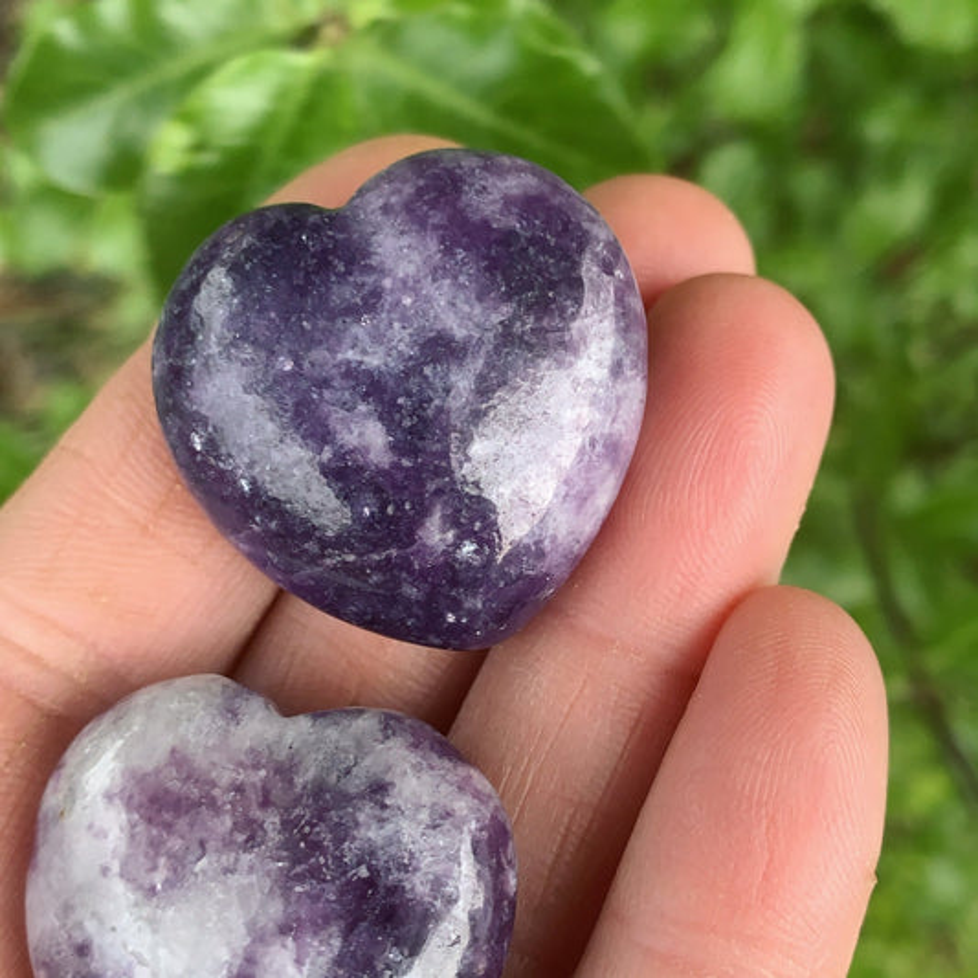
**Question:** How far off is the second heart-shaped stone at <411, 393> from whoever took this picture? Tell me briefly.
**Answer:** Estimated at 12.7 cm.

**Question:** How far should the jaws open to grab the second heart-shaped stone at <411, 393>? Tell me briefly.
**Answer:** About 3.6 cm across.

